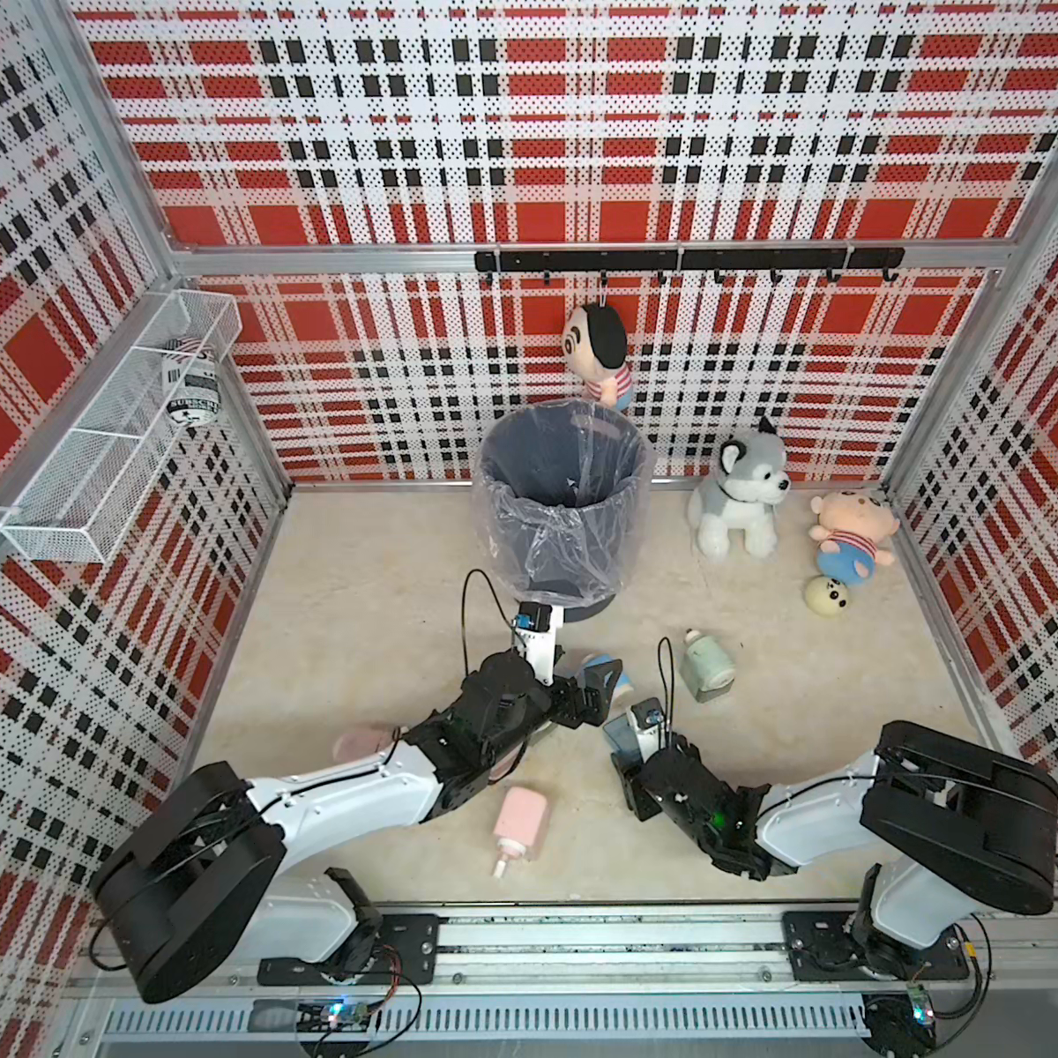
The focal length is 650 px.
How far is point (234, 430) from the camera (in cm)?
112.1
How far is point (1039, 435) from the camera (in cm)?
90.2
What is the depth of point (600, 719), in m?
0.74
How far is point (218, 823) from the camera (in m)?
0.47
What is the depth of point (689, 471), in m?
1.29
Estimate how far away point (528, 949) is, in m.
0.76
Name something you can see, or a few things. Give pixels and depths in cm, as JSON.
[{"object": "pink pig plush blue shirt", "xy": [853, 529], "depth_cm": 108.4}, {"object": "white wire mesh shelf", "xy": [157, 395], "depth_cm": 77.1}, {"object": "hanging boy doll", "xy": [606, 372], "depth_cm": 94.8}, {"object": "small striped can", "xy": [192, 394], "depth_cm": 77.9}, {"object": "aluminium front rail", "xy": [602, 985], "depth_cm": 73.4}, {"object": "green pencil sharpener", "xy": [708, 667], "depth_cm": 90.0}]
